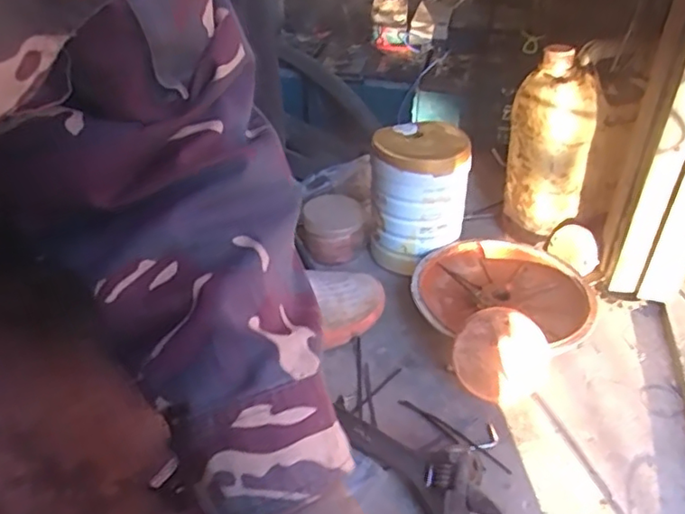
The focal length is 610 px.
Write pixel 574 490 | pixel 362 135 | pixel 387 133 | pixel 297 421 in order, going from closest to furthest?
pixel 297 421 < pixel 574 490 < pixel 387 133 < pixel 362 135

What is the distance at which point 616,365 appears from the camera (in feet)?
2.284

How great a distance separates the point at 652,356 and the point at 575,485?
213 mm

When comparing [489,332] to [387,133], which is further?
[387,133]

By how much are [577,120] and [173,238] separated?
22.75 inches

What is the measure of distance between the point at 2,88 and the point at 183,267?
141mm

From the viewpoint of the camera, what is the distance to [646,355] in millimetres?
704

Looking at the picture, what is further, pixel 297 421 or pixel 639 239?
pixel 639 239

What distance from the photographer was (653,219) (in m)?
0.688

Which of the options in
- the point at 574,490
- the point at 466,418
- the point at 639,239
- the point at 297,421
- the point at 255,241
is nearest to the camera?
the point at 297,421

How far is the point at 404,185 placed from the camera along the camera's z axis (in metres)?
0.738

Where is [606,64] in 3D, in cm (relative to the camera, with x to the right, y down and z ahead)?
(32.9, -24.0, 73.6)

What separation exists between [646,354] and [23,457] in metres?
0.685

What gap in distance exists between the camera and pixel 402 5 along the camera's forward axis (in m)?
1.240

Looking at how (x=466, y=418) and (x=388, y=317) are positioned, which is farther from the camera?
(x=388, y=317)

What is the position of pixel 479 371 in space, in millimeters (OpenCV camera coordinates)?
(148, 123, 645)

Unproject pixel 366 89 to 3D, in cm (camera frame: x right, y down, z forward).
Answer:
(4.4, -29.2, 106.0)

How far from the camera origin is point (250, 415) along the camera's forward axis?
0.300 meters

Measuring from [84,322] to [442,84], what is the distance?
68.0cm

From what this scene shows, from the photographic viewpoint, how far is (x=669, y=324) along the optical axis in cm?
72.5

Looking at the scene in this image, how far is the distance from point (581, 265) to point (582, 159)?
0.460 feet

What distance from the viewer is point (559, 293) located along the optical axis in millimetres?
741

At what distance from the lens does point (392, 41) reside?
3.788 ft
